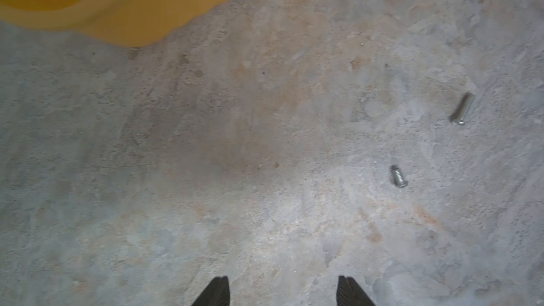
Prompt: What's the distance from the claw tips to the long screw at <462, 108>?
Response: 160mm

Prompt: Estimate how far the short screw at <400, 176> sits to the left or right of the gripper tips.
Response: right by 82mm

Prompt: How far forward is the short screw at <400, 176>, measured from the fingertips along where the gripper points?
Response: 73mm

